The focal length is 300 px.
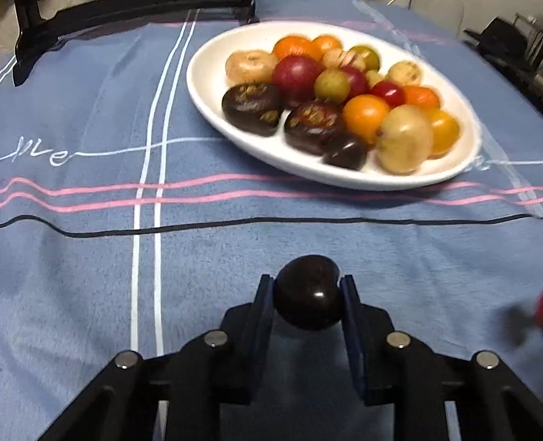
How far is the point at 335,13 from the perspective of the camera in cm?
38.5

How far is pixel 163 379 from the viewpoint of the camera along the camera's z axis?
71mm

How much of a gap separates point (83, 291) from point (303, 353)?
118 mm

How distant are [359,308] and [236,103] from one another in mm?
152

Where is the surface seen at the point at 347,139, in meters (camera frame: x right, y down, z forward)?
(0.044, -0.048, 0.167)

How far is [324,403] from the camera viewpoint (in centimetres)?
11.6

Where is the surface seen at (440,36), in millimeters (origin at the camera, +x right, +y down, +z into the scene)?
(296, -332, 398)

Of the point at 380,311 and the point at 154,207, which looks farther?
the point at 154,207

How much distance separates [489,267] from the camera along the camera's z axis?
0.521 ft

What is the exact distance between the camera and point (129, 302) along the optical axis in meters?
0.138

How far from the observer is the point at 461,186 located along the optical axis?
0.643ft

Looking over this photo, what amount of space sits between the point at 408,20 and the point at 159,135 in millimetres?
505

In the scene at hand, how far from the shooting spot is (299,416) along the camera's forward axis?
11.2 cm

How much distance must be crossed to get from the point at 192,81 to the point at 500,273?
0.837 ft

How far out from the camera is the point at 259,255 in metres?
0.158

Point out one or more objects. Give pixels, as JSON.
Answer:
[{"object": "white oval plate", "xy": [213, 105]}]

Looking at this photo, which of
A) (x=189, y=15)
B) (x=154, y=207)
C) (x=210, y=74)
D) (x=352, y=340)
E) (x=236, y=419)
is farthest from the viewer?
(x=189, y=15)

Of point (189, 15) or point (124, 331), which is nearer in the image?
point (124, 331)
